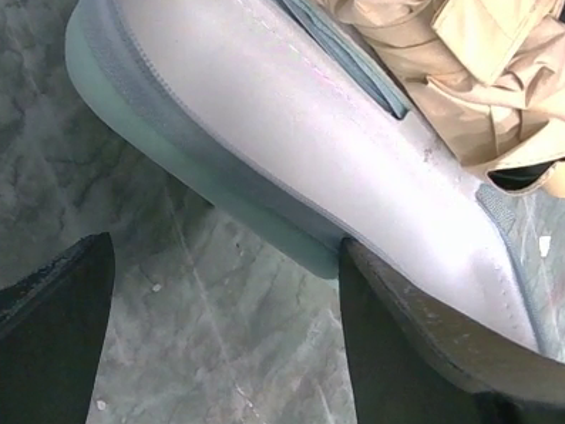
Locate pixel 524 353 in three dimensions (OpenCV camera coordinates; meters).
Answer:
(0.032, 0.019, 0.085)

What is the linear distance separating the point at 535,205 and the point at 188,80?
0.184m

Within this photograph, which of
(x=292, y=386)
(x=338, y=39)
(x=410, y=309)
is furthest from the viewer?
(x=292, y=386)

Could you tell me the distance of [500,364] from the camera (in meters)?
0.077

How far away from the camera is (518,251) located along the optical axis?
0.273 meters

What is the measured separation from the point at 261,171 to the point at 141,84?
3.2cm

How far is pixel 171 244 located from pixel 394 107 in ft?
0.270

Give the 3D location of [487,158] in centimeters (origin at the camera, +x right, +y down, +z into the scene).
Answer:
(6.2, -1.6, 18.8)

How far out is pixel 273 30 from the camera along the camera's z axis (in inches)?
6.77

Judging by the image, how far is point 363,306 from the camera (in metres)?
0.118

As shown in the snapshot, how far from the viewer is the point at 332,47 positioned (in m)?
0.181

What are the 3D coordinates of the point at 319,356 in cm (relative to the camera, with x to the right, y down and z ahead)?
(1.2, 5.0, 21.8)

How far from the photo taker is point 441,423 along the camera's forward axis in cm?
7.1

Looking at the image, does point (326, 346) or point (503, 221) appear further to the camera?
point (503, 221)

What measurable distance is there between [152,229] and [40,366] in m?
0.083

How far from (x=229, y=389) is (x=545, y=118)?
12.7 cm

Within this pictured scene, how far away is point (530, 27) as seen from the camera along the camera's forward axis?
0.167m

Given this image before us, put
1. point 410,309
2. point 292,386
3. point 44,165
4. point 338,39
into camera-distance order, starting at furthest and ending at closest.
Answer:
1. point 292,386
2. point 338,39
3. point 44,165
4. point 410,309

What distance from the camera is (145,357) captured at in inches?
7.16

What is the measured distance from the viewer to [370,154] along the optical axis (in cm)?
19.3

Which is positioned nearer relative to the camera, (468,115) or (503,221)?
(468,115)

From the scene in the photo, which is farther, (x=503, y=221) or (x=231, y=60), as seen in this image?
(x=503, y=221)
